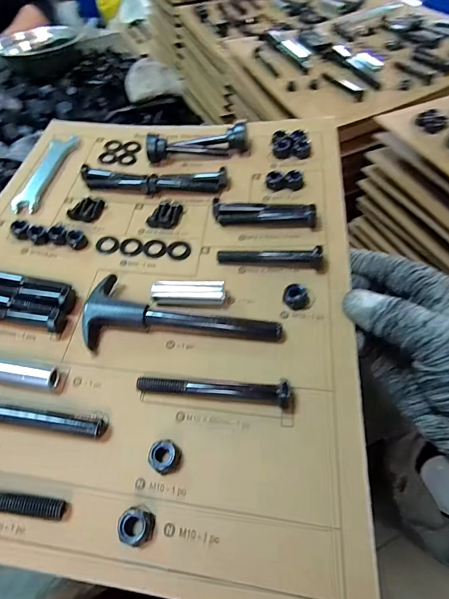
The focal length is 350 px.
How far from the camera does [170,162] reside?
1.109ft

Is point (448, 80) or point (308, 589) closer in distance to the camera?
point (308, 589)

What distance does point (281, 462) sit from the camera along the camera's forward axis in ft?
0.62

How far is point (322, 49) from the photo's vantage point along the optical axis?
1.963ft

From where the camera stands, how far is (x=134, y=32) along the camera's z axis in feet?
4.06

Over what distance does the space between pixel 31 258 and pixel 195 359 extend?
160mm

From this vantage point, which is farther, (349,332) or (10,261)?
(10,261)

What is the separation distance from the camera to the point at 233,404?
21.0 centimetres

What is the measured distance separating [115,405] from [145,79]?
0.84 metres

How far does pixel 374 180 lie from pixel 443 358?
363mm

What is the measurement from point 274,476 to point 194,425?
0.168 ft

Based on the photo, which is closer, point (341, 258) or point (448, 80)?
point (341, 258)

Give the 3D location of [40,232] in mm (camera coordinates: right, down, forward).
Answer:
(-151, -55, 276)

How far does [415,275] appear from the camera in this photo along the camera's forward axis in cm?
23.2

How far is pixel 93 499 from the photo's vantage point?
0.598 feet

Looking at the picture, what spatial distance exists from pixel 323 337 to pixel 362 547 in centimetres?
11.0

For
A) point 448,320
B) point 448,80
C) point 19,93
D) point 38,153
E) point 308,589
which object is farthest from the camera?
point 19,93

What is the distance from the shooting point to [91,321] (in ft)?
0.75

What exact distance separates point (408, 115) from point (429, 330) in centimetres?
35.1

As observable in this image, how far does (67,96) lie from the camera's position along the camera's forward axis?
0.77 meters

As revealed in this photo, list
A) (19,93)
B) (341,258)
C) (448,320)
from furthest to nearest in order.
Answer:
(19,93), (341,258), (448,320)

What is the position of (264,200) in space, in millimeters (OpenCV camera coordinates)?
(32, -83, 297)

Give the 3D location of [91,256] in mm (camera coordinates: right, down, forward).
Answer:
(-108, -34, 275)
